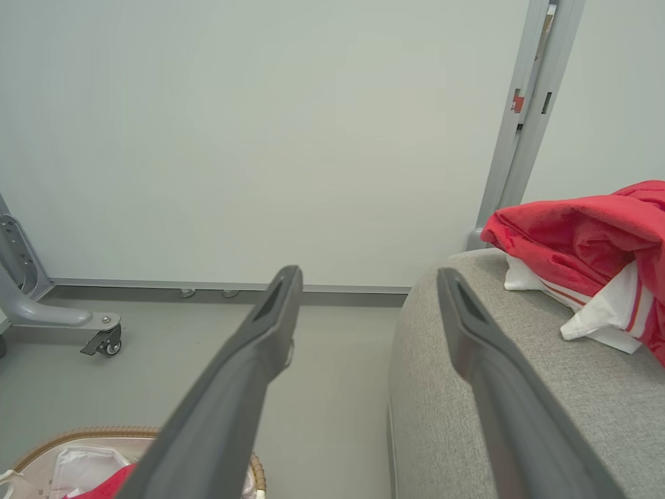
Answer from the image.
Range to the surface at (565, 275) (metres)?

~0.272 m.

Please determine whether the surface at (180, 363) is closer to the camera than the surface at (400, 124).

No.

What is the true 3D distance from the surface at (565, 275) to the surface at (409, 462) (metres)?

~0.227 m.

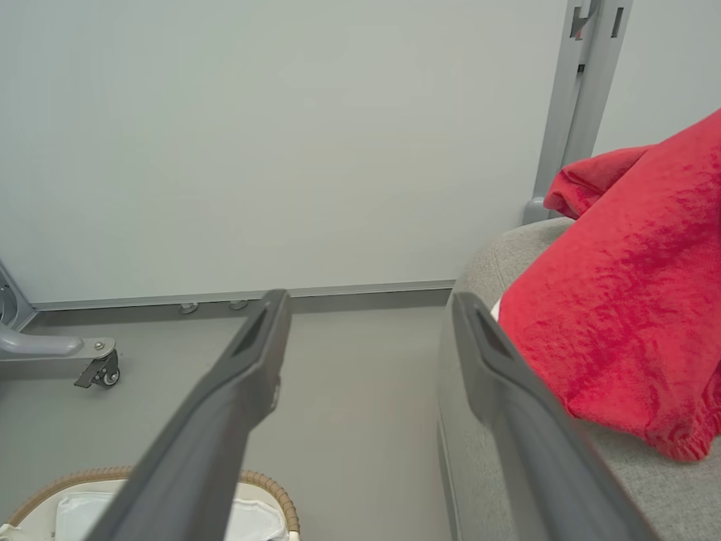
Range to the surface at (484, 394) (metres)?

~0.084 m.

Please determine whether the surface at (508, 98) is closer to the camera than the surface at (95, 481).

No.

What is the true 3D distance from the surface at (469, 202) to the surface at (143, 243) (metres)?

~0.562 m.

